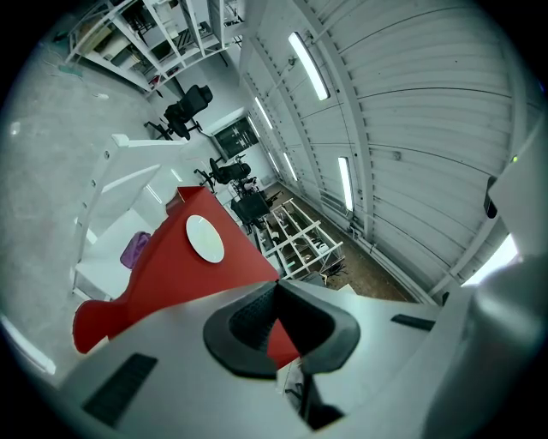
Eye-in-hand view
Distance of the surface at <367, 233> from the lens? roughly 132 cm
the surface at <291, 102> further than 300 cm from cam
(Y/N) N
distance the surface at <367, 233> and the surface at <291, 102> roughly 188 cm
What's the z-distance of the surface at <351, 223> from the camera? roughly 152 cm
